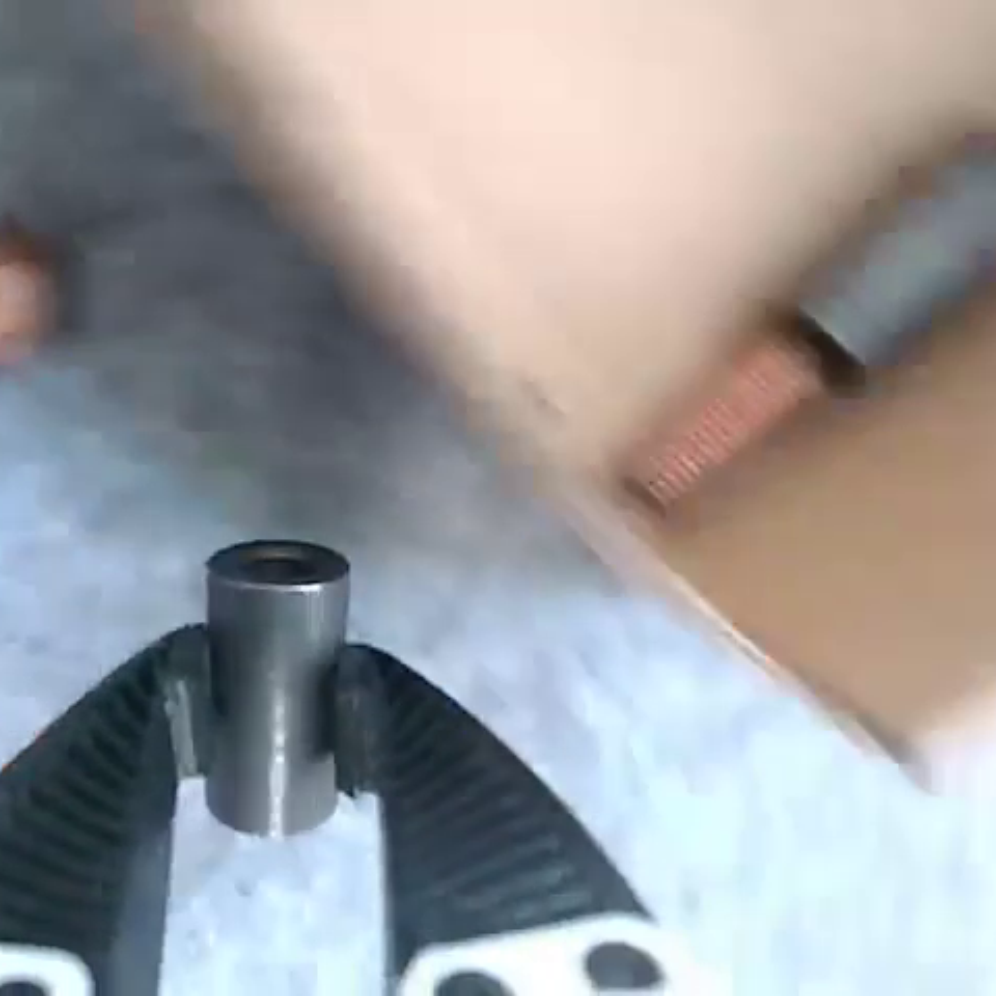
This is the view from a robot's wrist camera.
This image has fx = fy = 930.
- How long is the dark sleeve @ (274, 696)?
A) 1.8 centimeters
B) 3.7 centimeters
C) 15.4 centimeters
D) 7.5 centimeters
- B) 3.7 centimeters
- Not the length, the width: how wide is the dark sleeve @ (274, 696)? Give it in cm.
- 1.5 centimeters
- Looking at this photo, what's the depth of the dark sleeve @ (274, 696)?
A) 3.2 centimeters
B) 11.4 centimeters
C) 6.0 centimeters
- B) 11.4 centimeters
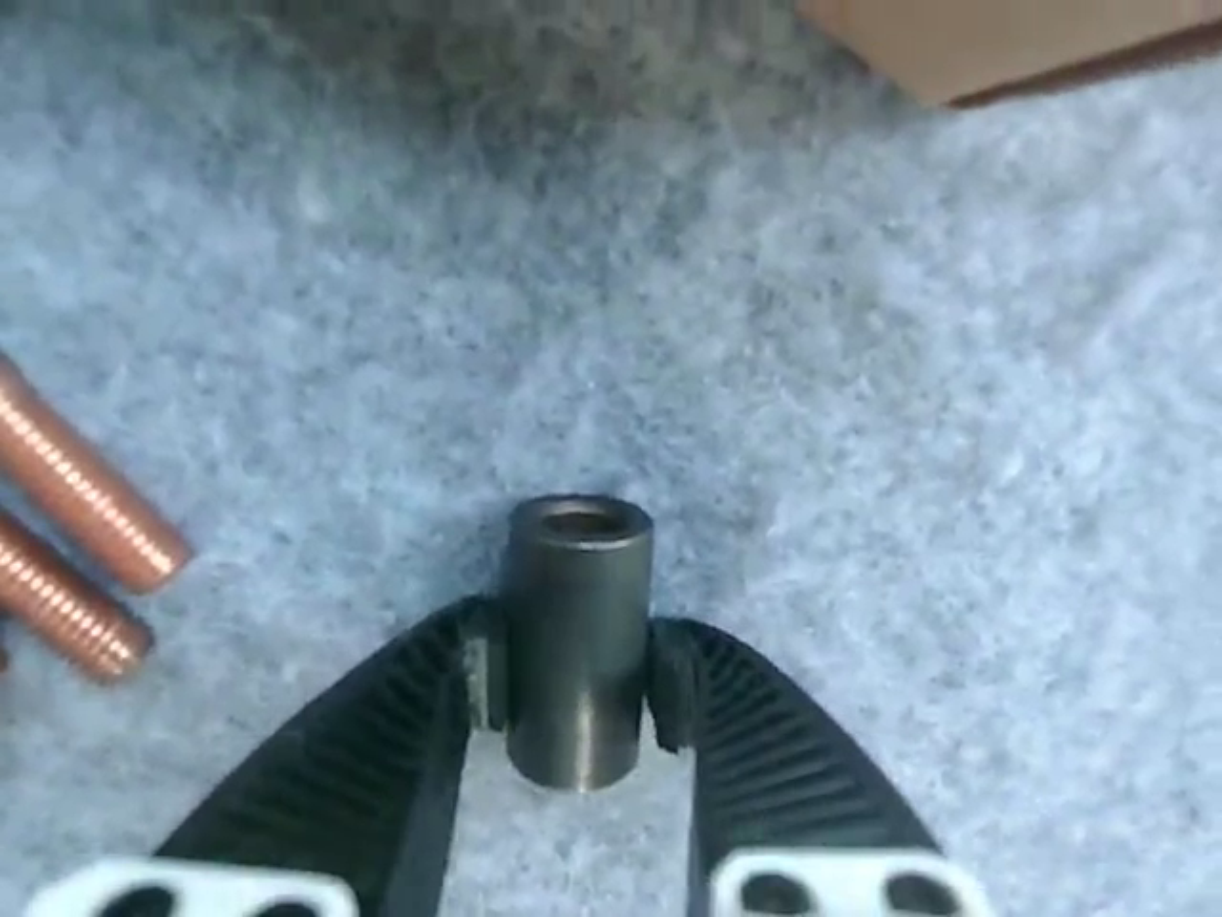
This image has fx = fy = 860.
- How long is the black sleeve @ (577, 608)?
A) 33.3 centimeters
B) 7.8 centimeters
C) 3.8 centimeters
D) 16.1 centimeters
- C) 3.8 centimeters
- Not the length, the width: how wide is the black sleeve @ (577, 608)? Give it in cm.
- 1.8 centimeters
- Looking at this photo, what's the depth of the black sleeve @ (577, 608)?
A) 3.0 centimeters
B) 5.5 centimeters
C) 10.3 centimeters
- C) 10.3 centimeters
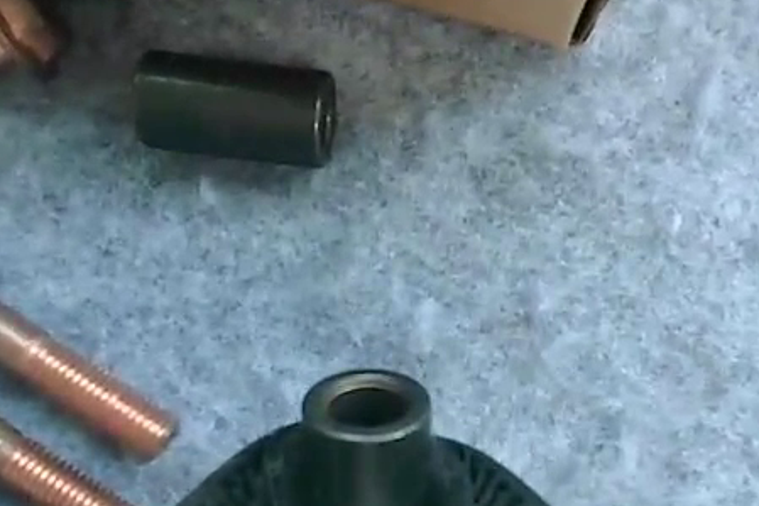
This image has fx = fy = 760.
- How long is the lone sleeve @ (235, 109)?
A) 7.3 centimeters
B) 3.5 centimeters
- B) 3.5 centimeters
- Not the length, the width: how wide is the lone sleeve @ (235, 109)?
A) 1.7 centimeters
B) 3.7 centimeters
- A) 1.7 centimeters
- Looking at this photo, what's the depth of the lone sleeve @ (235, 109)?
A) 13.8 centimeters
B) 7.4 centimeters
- A) 13.8 centimeters
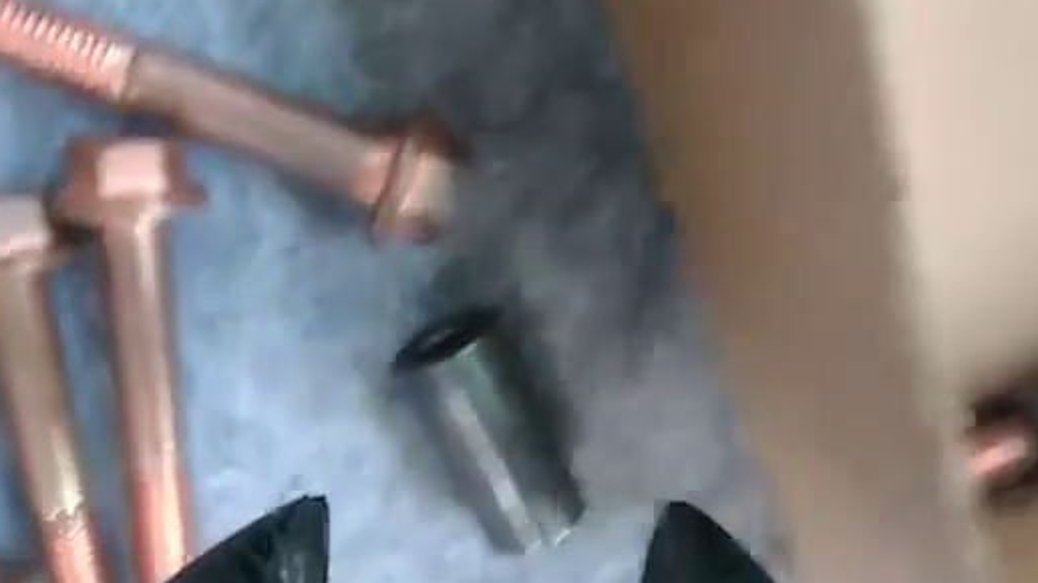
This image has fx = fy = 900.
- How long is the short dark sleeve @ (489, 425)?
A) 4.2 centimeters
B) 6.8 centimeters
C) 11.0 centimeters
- A) 4.2 centimeters
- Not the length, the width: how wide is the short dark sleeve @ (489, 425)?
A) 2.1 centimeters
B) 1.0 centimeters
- A) 2.1 centimeters
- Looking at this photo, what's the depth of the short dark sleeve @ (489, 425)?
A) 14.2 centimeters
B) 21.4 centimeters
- A) 14.2 centimeters
